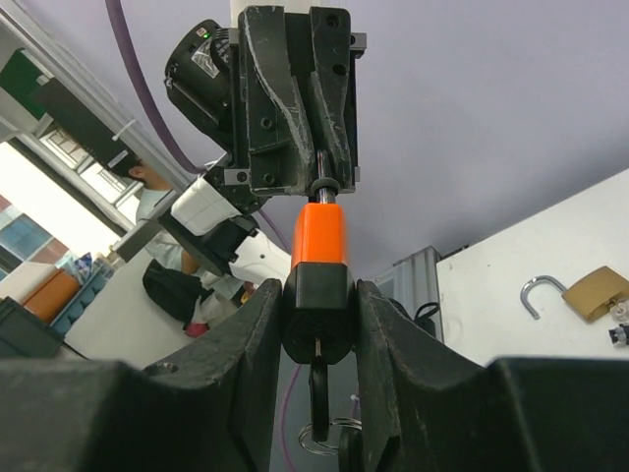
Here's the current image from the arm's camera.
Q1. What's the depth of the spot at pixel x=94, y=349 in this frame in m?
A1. I'd say 2.37 meters.

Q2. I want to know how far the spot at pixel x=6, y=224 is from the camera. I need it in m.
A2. Estimated at 2.78 meters.

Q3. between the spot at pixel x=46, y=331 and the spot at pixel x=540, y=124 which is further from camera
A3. Looks like the spot at pixel x=46, y=331.

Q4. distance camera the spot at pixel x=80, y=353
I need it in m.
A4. I'd estimate 2.29 meters.

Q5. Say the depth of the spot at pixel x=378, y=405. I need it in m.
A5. Close to 0.08 meters.

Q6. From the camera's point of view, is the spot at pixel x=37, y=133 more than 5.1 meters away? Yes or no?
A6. no

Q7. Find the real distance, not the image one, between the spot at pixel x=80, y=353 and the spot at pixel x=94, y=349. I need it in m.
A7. The distance is about 0.08 meters.

